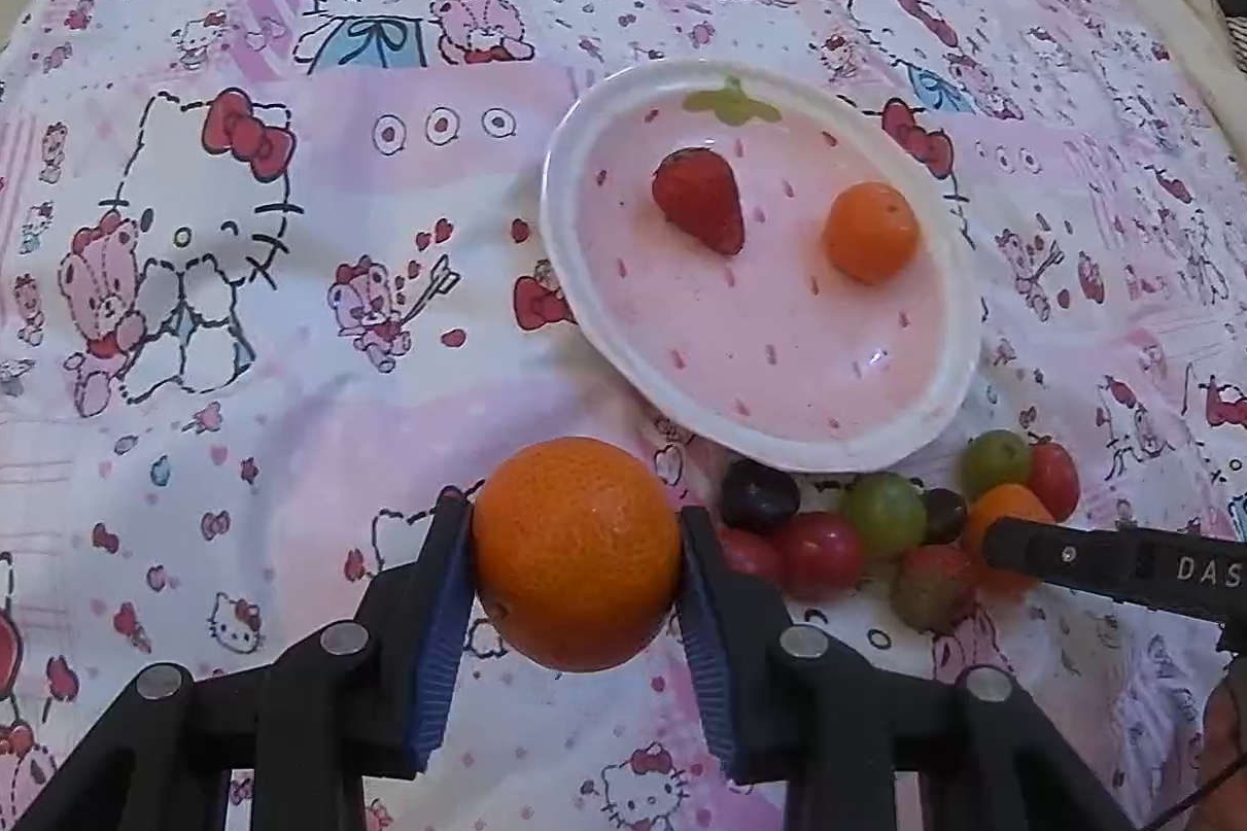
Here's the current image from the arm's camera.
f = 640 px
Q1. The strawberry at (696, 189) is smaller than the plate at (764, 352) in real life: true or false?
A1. True

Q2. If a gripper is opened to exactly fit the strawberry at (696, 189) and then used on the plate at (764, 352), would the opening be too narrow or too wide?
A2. Too narrow

